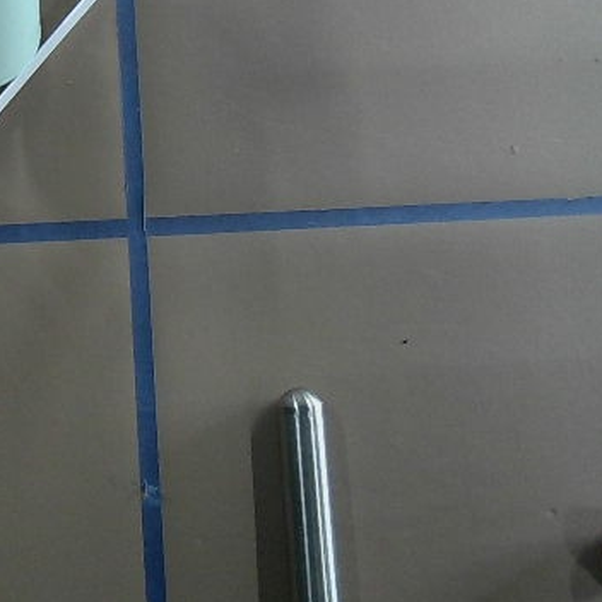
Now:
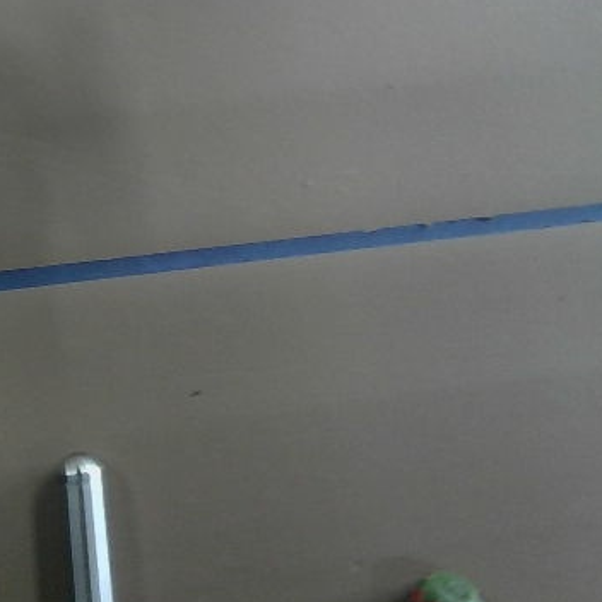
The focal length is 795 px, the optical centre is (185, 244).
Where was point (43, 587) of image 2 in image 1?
[258, 511]
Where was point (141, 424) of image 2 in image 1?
[352, 366]
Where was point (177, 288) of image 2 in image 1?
[389, 239]
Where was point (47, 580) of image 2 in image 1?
[261, 505]
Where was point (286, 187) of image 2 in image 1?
[495, 149]
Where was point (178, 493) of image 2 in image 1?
[385, 433]
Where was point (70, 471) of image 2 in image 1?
[293, 403]
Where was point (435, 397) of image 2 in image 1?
out of view
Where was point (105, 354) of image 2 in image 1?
[320, 298]
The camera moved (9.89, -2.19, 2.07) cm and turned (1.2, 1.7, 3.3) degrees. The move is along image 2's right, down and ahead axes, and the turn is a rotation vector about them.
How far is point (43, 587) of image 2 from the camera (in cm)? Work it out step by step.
Same point in image 1: (258, 511)
Lens distortion: small
With the camera's turn undone = (258, 511) rotated by (-1.2, -1.7, -3.3) degrees = (251, 525)
Disparity in x = 251 - 43 = 208 px
Pixels from centre = 251 - 185 = 66 px
Depth = (focal length · move right - pixels from centre · move ahead) / disparity = (795 · 9.89 - 66 · 2.07) / 208 = (7862.55 - 136.62) / 208 = 7725.93 / 208 = 37.1 cm
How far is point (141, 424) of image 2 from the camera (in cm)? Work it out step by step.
Same point in image 1: (352, 366)
Lens distortion: small
With the camera's turn undone = (352, 366) rotated by (-1.2, -1.7, -3.3) degrees = (335, 373)
Disparity in x = 335 - 141 = 194 px
Pixels from centre = 335 - 185 = 150 px
Depth = (focal length · move right - pixels from centre · move ahead) / disparity = (795 · 9.89 - 150 · 2.07) / 194 = (7862.55 - 310.5) / 194 = 7552.05 / 194 = 38.9 cm
